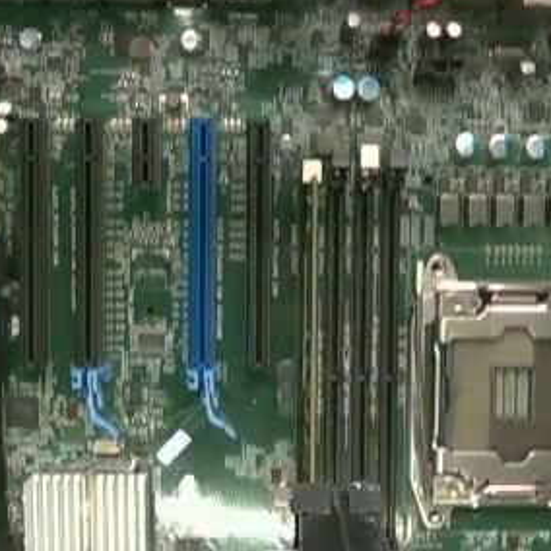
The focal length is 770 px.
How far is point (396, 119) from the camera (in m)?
0.283
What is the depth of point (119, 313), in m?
0.282
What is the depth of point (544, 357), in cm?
28.5
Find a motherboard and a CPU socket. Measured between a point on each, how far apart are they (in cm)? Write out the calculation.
Motherboard: at (323, 243), depth ≈ 28.2 cm
CPU socket: at (509, 383), depth ≈ 28.5 cm
Gap in the image plane ≈ 8.7 cm
Depth gap = 28.5 - 28.2 = 0.3 cm
Straight-line distance = √(gap in the image plane² + depth gap²) = √(8.7² + 0.3²) = 8.7 cm
